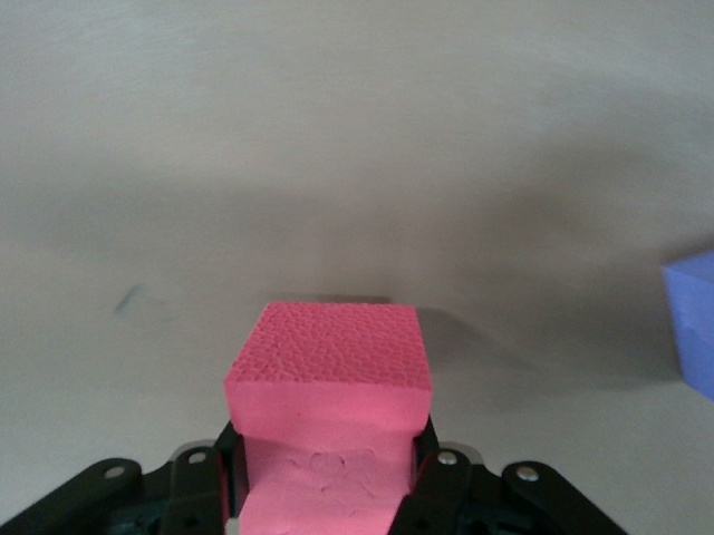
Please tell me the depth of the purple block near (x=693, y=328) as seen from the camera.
I'd estimate 18.0cm.
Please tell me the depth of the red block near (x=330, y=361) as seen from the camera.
I'd estimate 13.3cm.
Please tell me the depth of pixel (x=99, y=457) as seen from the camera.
I'd estimate 22.8cm.
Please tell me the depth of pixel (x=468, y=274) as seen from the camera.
I'd estimate 19.2cm.
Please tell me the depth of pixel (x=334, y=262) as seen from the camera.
I'd estimate 19.5cm.
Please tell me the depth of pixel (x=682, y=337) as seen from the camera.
I'd estimate 19.0cm.
